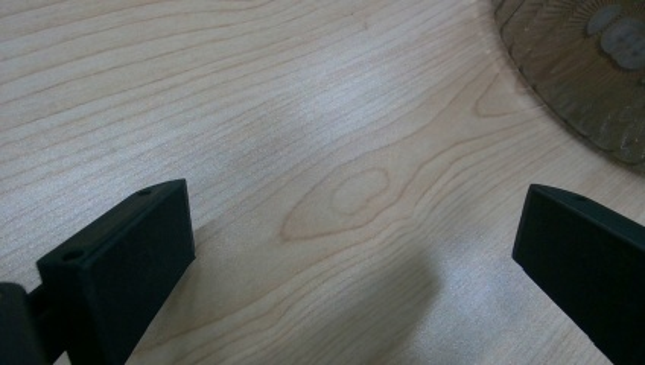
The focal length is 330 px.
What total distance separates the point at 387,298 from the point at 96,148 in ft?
0.344

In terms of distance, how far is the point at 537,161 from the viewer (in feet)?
0.446

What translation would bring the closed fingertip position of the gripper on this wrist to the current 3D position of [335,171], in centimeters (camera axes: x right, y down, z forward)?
(-0.6, -1.1, 0.5)

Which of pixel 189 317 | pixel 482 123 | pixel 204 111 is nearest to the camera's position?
pixel 189 317

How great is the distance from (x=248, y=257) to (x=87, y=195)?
5.3 cm

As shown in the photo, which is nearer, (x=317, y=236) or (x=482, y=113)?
(x=317, y=236)

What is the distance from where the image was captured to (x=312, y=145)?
0.393 feet

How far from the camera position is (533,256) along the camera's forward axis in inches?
3.21

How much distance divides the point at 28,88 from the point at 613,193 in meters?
0.224

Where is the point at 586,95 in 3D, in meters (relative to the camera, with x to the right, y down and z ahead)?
(0.107, -0.035, 0.132)

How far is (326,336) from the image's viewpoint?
0.097 m

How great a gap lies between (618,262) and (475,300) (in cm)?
5.4

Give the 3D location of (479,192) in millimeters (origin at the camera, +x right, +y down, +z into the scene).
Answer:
(61, 4, 125)

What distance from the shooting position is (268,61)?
0.130 m

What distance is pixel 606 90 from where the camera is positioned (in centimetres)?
12.5

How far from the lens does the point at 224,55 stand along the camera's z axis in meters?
0.127

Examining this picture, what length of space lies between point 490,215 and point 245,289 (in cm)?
9.1

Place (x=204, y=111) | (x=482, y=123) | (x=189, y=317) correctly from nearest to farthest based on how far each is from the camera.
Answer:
1. (x=189, y=317)
2. (x=204, y=111)
3. (x=482, y=123)

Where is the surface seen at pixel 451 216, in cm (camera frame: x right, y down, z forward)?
(4.7, 1.3, 11.9)

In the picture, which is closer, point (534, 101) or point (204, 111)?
point (204, 111)

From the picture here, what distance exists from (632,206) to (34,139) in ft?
0.733

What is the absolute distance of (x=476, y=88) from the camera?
145 millimetres

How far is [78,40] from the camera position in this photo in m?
0.118

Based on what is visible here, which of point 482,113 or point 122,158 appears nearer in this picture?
point 122,158

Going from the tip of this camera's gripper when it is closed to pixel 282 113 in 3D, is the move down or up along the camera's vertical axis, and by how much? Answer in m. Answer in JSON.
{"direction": "up", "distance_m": 0.032}

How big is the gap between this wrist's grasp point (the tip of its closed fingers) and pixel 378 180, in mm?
14

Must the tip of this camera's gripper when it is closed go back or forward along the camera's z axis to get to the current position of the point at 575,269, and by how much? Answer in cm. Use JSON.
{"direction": "back", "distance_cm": 4.2}
